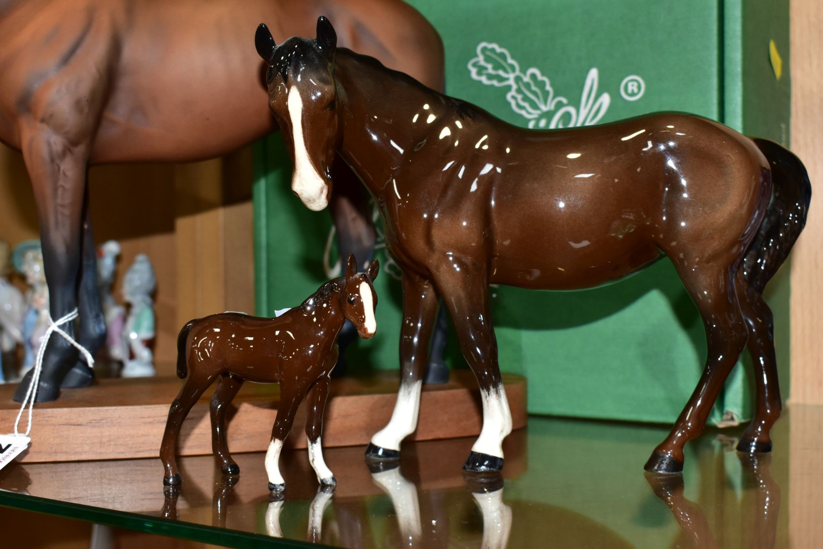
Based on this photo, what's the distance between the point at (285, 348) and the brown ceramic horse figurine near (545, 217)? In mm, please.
137mm.
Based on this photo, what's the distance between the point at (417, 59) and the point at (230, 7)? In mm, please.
104mm.
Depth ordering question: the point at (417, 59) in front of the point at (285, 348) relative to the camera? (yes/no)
No.
